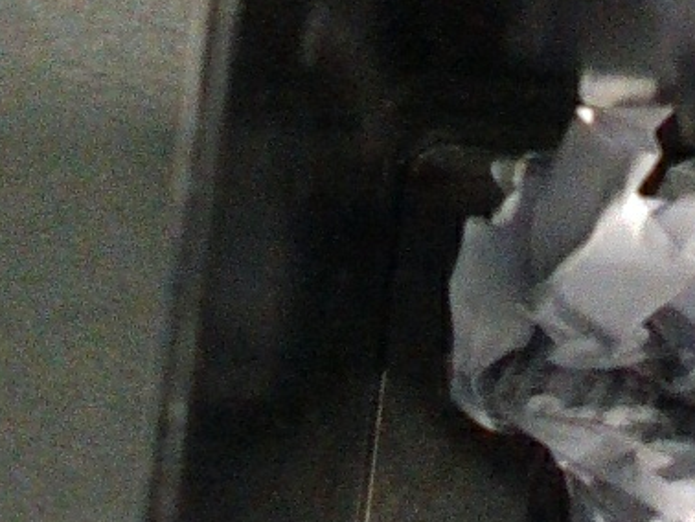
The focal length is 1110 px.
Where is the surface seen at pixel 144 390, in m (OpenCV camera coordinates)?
(-0.033, 0.021, 0.184)

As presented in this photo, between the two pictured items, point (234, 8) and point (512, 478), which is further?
point (512, 478)

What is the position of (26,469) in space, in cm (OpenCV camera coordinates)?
(-5.1, 3.4, 18.6)

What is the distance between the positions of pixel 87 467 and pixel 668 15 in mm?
134

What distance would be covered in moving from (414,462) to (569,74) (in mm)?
88

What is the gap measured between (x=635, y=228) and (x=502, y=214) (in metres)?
0.016

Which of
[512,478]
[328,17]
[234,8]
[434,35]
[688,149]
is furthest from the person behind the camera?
[512,478]

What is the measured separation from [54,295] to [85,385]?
1.5 centimetres

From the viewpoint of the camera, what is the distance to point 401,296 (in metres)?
0.177

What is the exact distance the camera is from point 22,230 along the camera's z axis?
0.608ft

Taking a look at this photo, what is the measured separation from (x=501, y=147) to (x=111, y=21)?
0.217 feet

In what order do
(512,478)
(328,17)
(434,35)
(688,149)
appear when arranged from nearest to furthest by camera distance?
(328,17) → (434,35) → (688,149) → (512,478)

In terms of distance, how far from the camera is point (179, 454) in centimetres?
4.9

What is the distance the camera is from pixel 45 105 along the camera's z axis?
18.5cm

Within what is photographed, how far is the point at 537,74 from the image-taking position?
0.357 ft

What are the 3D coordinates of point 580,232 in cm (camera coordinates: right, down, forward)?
(2.5, -0.3, 11.7)

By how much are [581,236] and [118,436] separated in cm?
9.7

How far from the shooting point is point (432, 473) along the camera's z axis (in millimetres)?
177

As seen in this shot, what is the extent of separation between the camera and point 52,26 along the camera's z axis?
18.4 cm

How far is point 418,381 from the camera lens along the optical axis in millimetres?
177

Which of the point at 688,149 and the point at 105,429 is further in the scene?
the point at 105,429

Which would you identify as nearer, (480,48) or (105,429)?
(480,48)

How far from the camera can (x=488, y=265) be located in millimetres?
131
